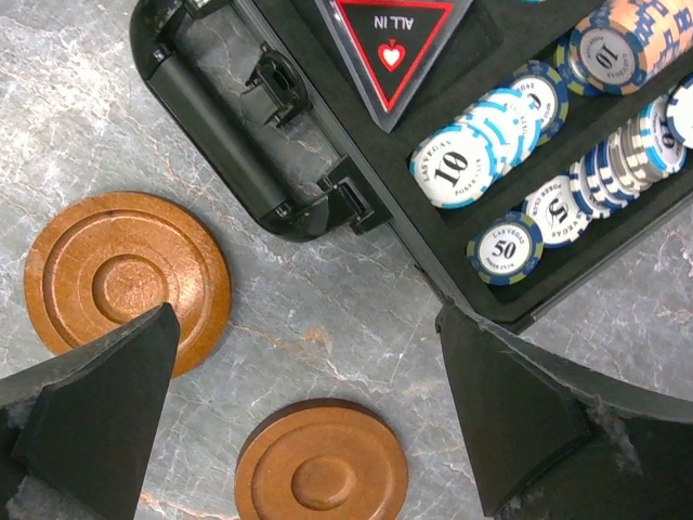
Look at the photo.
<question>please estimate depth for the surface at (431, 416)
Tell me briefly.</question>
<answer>It's roughly 305 mm from the lens.</answer>
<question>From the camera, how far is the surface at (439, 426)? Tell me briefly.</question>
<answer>It's roughly 307 mm from the lens.</answer>
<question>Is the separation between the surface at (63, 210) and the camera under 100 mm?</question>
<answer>no</answer>
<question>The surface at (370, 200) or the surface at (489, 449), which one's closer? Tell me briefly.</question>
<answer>The surface at (489, 449), I think.</answer>
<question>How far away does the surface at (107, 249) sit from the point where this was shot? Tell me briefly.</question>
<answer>I'd say 241 mm.</answer>
